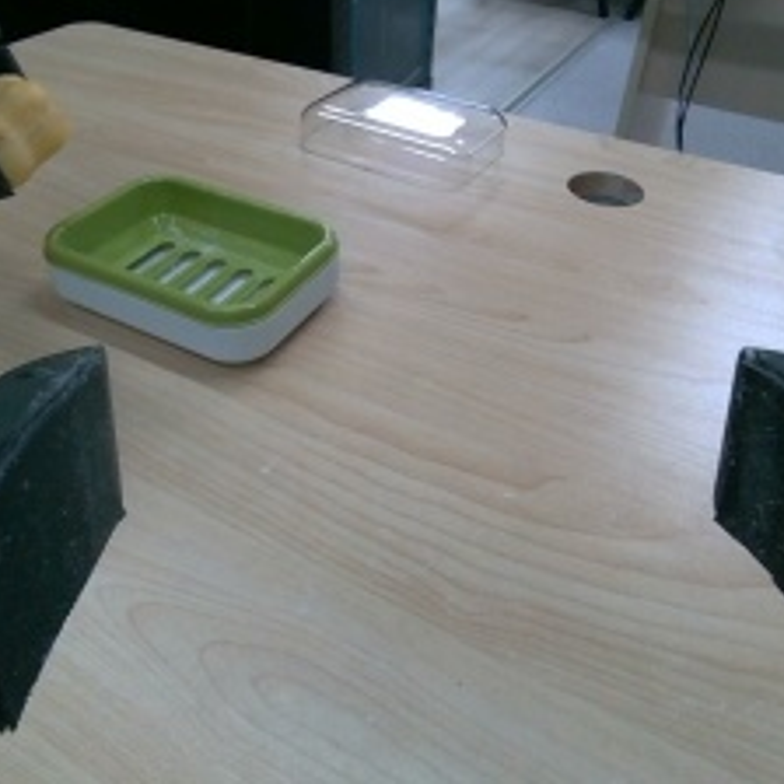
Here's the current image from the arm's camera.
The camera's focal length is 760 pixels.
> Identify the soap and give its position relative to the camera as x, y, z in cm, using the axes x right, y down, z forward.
(-15.6, -10.5, 32.4)
